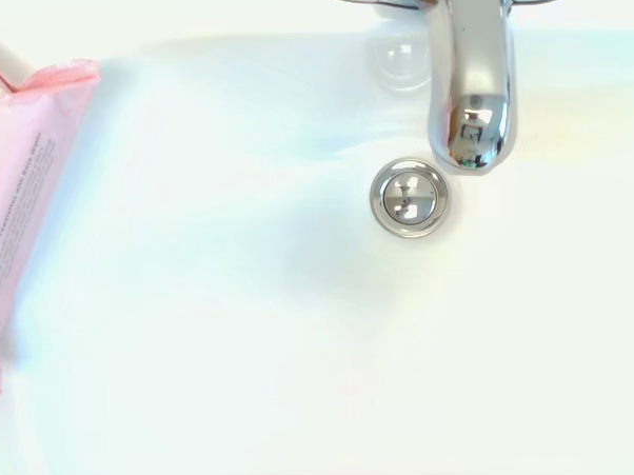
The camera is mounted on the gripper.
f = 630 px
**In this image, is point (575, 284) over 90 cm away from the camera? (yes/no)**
No

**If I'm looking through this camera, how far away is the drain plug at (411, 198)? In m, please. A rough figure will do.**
~0.41 m

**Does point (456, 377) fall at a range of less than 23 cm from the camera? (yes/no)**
No

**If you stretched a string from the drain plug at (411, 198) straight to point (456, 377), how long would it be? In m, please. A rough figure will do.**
~0.12 m

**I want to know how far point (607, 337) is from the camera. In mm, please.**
~406 mm

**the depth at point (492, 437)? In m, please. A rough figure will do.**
~0.40 m

